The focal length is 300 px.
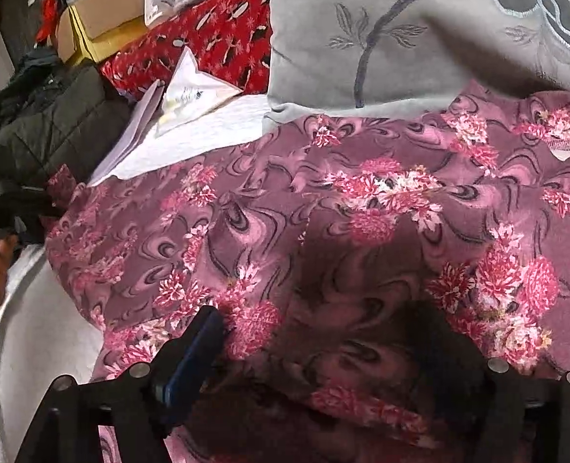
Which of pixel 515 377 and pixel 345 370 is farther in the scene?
pixel 345 370

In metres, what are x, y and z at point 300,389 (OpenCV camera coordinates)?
(0.004, 0.054, 0.091)

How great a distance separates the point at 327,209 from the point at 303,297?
0.050 m

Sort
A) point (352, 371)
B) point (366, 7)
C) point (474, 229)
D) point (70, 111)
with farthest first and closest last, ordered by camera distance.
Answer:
point (70, 111)
point (366, 7)
point (474, 229)
point (352, 371)

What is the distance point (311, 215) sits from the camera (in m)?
0.150

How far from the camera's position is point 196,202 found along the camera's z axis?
7.89 inches

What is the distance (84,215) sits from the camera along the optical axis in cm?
27.9

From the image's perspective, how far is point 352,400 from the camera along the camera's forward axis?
0.083m

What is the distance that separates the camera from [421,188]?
13.6cm

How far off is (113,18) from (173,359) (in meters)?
0.846

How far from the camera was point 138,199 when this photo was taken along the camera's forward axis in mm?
252

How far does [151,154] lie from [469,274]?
386mm

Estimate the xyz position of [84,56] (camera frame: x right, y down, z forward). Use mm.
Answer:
(-538, -446, 546)

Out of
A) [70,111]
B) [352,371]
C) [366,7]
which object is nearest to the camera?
[352,371]

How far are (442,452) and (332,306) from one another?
0.069m

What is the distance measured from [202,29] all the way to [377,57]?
0.372m

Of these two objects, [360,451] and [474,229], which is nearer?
[360,451]

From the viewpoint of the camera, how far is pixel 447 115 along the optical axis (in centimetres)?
16.2

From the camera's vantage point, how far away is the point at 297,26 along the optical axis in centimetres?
20.6

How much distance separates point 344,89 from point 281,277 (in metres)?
0.170

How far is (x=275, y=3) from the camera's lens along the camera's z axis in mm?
213

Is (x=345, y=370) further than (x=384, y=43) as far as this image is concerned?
No

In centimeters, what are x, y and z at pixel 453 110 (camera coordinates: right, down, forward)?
(10.9, -8.1, 16.2)
